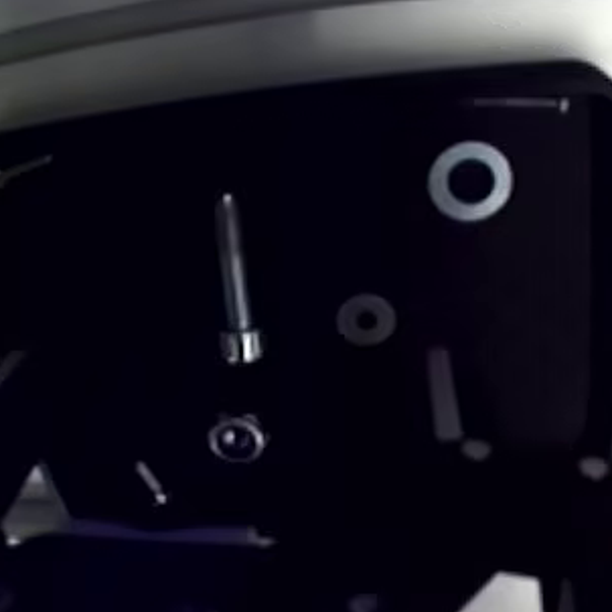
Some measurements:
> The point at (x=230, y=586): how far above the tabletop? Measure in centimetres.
15.0 centimetres
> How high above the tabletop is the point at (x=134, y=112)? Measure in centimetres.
0.0 centimetres
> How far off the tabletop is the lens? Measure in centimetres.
20.9 centimetres
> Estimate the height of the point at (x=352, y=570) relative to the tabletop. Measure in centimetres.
14.5 centimetres
